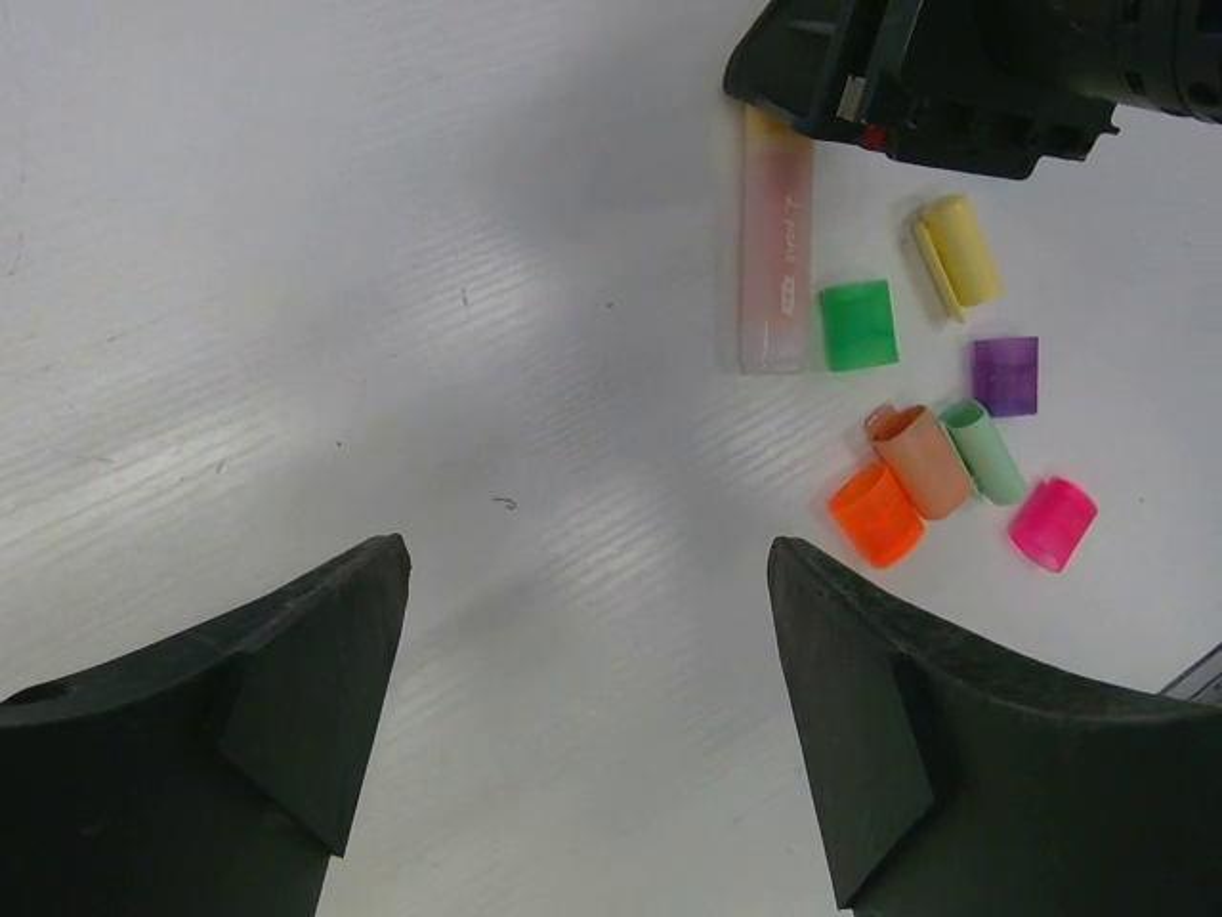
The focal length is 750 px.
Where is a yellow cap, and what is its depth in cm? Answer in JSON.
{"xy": [951, 247], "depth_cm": 26.7}
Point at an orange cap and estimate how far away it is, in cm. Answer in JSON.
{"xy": [871, 507], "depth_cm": 27.1}
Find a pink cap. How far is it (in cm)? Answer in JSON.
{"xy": [1051, 526], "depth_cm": 29.8}
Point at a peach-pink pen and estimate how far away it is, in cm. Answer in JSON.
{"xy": [778, 157], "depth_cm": 24.6}
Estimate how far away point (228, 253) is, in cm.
20.9
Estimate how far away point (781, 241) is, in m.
0.25
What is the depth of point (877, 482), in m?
0.27
